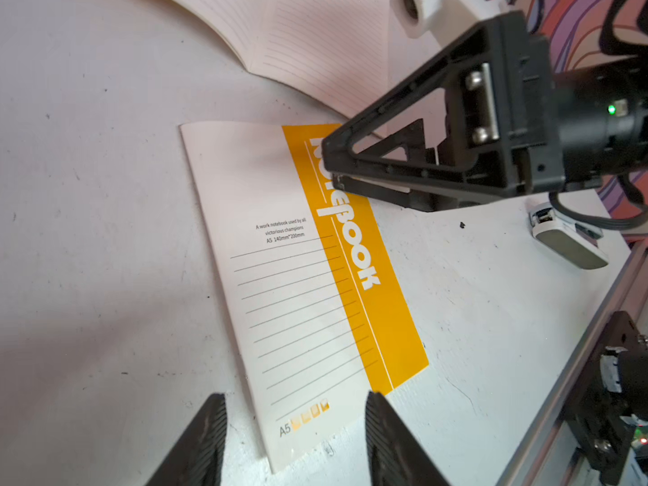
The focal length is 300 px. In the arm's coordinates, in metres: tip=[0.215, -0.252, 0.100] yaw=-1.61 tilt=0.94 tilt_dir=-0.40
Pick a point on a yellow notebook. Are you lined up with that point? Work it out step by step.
Yellow notebook: at (290, 301)
Going straight down, the gripper lands at: (227, 394)
Gap right in the picture ≈ 0.038 m
Gap up in the picture ≈ 0.052 m
Picture right, in the arm's axes = (cos(yaw), sin(yaw)) = (cos(-1.61), sin(-1.61)) = (-0.039, -0.999)
Picture up, in the arm's axes = (-sin(yaw), cos(yaw)) = (0.999, -0.039)
Move = gap right × picture right + gap up × picture up = 0.038 × (-0.039, -0.999) + 0.052 × (0.999, -0.039) = (0.050, -0.040) m
Target = tip + move = (0.215, -0.252) + (0.050, -0.040) = (0.265, -0.292) m
Distance to move = √(0.050² + (-0.040)²) = 0.064 m
Lined up (within 0.02 m)? 0.064 ≥ 0.02, so no
